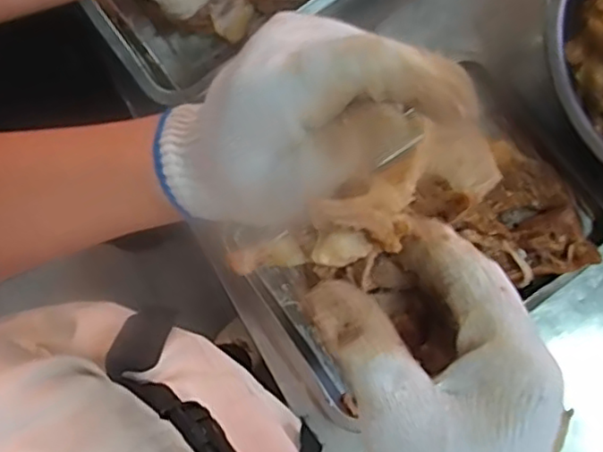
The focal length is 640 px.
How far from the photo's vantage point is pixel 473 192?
0.973ft

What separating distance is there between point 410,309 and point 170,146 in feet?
0.438

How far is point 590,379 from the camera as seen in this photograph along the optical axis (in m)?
0.624

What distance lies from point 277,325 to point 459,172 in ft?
1.268

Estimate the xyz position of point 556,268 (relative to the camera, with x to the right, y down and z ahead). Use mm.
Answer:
(242, 40, 598)

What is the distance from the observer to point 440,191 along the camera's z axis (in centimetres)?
30.1

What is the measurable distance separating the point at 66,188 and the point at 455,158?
0.188 m

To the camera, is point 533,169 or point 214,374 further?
point 533,169

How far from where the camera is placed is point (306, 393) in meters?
0.641

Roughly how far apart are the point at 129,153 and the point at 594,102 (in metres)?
0.489

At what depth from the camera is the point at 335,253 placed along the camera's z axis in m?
0.251

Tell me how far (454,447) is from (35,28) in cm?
61.0

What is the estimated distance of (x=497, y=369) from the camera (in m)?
0.237

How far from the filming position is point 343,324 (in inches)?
9.81

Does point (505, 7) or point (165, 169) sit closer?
point (165, 169)

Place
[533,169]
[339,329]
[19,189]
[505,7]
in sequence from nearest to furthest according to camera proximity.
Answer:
[339,329]
[19,189]
[533,169]
[505,7]

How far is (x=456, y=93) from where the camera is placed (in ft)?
0.759

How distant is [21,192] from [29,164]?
1.4cm

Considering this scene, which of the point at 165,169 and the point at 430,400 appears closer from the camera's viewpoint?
the point at 430,400

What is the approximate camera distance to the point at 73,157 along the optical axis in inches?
12.51

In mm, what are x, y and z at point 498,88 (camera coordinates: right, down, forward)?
(213, -148, 675)

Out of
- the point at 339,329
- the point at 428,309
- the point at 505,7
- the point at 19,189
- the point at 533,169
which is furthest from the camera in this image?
the point at 505,7

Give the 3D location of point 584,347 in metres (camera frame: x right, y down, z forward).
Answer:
(0.279, 0.120, 0.624)
